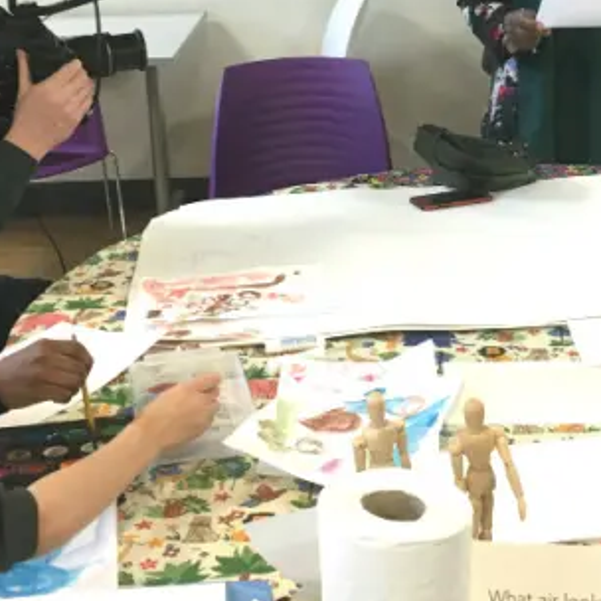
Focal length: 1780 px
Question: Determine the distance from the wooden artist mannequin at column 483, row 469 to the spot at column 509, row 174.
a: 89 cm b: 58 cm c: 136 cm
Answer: c

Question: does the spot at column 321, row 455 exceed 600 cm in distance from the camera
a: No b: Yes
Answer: a

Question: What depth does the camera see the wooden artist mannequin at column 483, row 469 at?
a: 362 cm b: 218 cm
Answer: b

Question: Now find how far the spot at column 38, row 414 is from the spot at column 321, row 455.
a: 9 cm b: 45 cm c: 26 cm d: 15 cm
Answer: b

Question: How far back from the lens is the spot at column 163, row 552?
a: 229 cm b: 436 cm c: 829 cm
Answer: a

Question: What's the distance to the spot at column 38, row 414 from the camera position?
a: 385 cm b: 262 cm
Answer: b

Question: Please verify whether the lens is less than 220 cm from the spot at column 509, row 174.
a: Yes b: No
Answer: b

